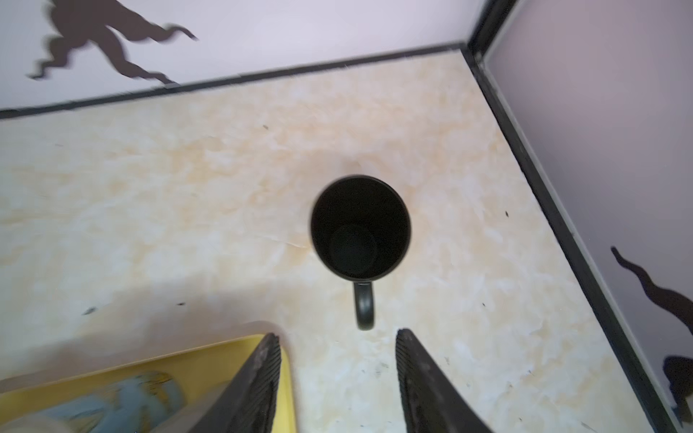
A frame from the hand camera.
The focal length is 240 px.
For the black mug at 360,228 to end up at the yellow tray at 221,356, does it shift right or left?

left

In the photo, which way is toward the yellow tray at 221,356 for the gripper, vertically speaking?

down

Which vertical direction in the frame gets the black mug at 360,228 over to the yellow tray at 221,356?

down

